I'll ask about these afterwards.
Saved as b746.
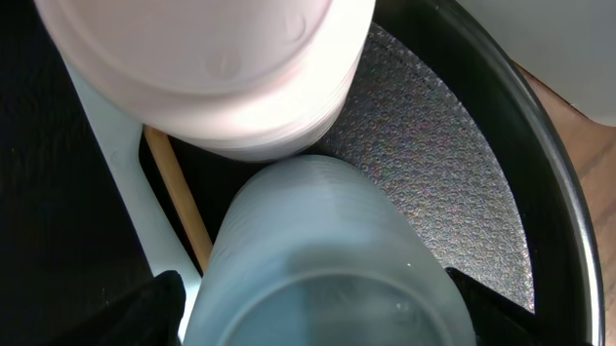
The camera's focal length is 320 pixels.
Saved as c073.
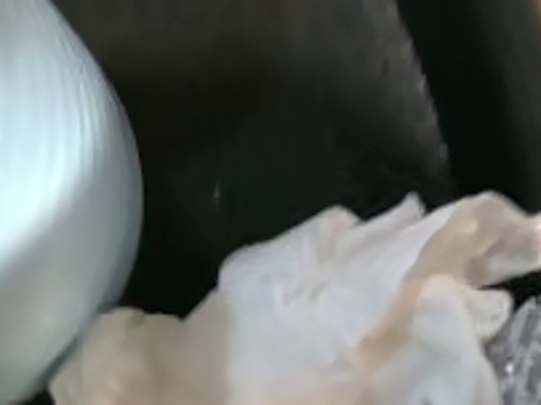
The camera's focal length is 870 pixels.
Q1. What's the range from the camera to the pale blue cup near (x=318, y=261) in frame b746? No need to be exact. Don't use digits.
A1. Six centimetres.

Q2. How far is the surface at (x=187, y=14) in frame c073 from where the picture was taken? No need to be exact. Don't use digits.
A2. Fifteen centimetres.

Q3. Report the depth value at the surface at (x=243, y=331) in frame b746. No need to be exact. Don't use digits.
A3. Six centimetres.

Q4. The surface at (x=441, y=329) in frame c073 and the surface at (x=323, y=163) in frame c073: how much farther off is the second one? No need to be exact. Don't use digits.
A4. Four centimetres.

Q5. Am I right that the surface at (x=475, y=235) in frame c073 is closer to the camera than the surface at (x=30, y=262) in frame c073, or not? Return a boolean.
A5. False

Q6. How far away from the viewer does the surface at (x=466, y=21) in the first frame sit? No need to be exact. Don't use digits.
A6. Twelve centimetres.

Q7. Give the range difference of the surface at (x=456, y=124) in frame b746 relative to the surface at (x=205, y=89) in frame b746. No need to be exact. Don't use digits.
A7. Nine centimetres.

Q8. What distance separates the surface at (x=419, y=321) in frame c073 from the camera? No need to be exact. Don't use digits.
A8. Twelve centimetres.

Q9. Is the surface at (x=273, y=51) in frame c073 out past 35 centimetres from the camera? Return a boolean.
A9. False

